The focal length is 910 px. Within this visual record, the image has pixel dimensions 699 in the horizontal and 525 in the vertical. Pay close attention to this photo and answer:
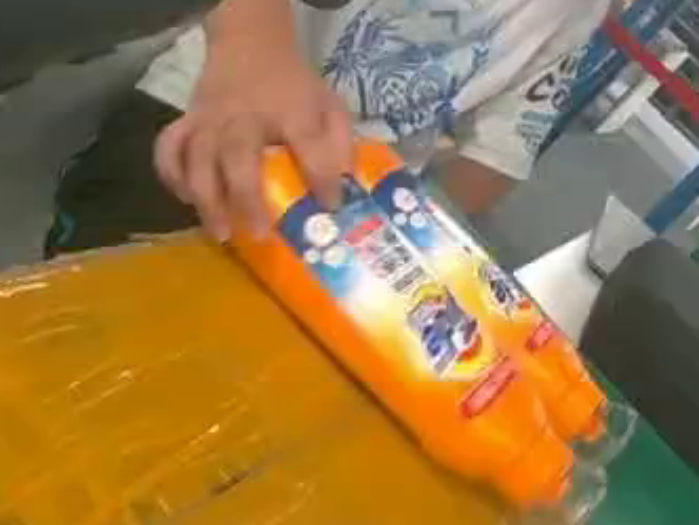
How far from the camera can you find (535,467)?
0.546 metres

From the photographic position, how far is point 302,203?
564 mm

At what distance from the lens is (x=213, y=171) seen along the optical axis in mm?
556

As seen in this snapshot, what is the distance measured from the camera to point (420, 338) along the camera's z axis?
0.549 meters

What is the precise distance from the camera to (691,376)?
0.785 metres

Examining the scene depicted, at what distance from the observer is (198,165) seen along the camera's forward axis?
1.829ft

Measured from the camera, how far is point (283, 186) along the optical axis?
56.5cm
